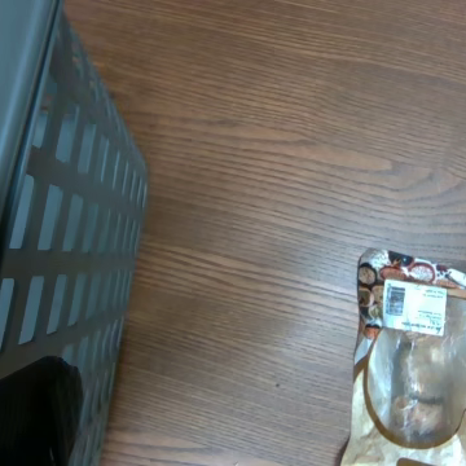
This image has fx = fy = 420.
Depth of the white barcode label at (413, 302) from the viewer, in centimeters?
About 34.0 cm from the camera.

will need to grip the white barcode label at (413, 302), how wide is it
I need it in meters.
My estimate is 0.048 m.

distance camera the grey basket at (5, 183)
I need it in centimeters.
It's roughly 10.9 cm from the lens.

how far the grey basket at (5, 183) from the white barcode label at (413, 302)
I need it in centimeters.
Close to 30.2 cm.

